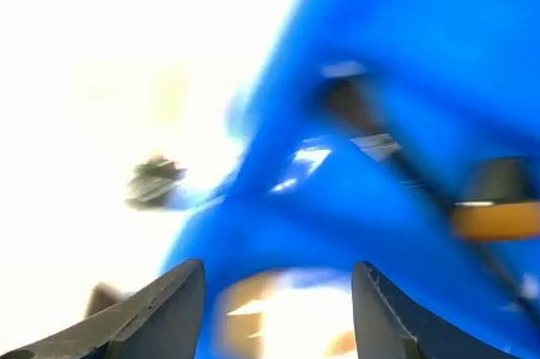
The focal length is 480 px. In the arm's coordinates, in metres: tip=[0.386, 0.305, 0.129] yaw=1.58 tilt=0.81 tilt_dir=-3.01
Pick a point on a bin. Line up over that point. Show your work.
Bin: at (506, 53)
Going straight down, the gripper lands at: (311, 231)
Error right in the image ≈ 0.097 m
Error up in the image ≈ 0.089 m
Image right, in the arm's axes = (cos(yaw), sin(yaw)) = (cos(1.58), sin(1.58)) = (-0.009, 1.000)
Image up, in the arm's axes = (-sin(yaw), cos(yaw)) = (-1.000, -0.009)
Move = error right · image right + error up · image up = 0.097 · (-0.009, 1.000) + 0.089 · (-1.000, -0.009) = (-0.090, 0.096) m
New position = tip + move = (0.386, 0.305) + (-0.090, 0.096) = (0.296, 0.401) m
Distance to move = √((-0.090)² + 0.096²) = 0.132 m
Lined up to begin with (within 0.02 m)? 0.132 ≥ 0.02, so no
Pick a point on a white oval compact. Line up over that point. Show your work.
White oval compact: at (303, 323)
Going straight down, the gripper lands at: (311, 231)
Error right in the image ≈ -0.001 m
Error up in the image ≈ -0.042 m
Image right, in the arm's axes = (cos(yaw), sin(yaw)) = (cos(1.58), sin(1.58)) = (-0.009, 1.000)
Image up, in the arm's axes = (-sin(yaw), cos(yaw)) = (-1.000, -0.009)
Move = error right · image right + error up · image up = -0.001 · (-0.009, 1.000) + (-0.042) · (-1.000, -0.009) = (0.042, -0.001) m
New position = tip + move = (0.386, 0.305) + (0.042, -0.001) = (0.428, 0.304) m
Distance to move = √(0.042² + (-0.001)²) = 0.042 m
Lined up to begin with (within 0.02 m)? 0.042 ≥ 0.02, so no
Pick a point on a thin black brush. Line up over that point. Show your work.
Thin black brush: at (432, 194)
Going straight down, the gripper lands at: (311, 231)
Error right in the image ≈ 0.061 m
Error up in the image ≈ 0.019 m
Image right, in the arm's axes = (cos(yaw), sin(yaw)) = (cos(1.58), sin(1.58)) = (-0.009, 1.000)
Image up, in the arm's axes = (-sin(yaw), cos(yaw)) = (-1.000, -0.009)
Move = error right · image right + error up · image up = 0.061 · (-0.009, 1.000) + 0.019 · (-1.000, -0.009) = (-0.020, 0.061) m
New position = tip + move = (0.386, 0.305) + (-0.020, 0.061) = (0.366, 0.366) m
Distance to move = √((-0.020)² + 0.061²) = 0.064 m
Lined up to begin with (within 0.02 m)? 0.064 ≥ 0.02, so no
